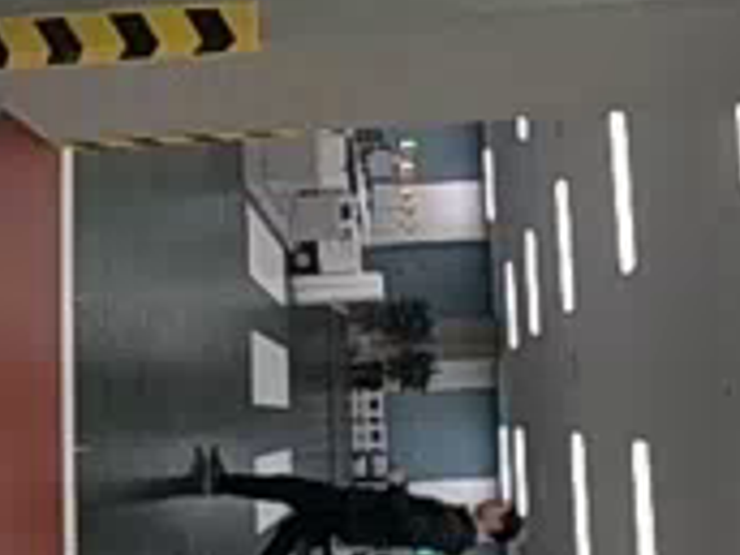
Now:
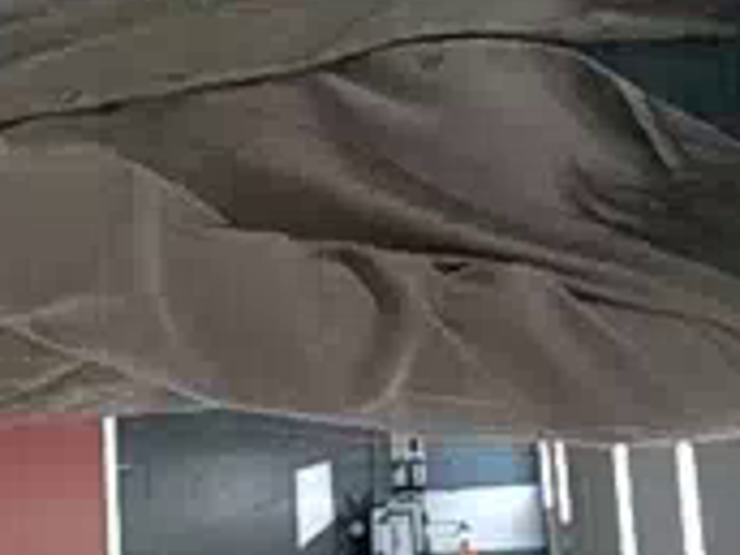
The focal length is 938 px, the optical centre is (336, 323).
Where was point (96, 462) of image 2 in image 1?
[54, 443]
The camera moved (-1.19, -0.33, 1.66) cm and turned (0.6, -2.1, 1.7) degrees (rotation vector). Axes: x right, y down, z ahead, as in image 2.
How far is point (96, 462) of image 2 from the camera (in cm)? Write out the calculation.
In image 1: (54, 443)
Lens distortion: small
Without the rotation = (54, 443) rotated by (-0.6, 2.1, -1.7) degrees = (94, 459)
Shift in y = 459 − 462 = -3 px, too small to triangulate
Estimated depth ≈ 304.9 cm
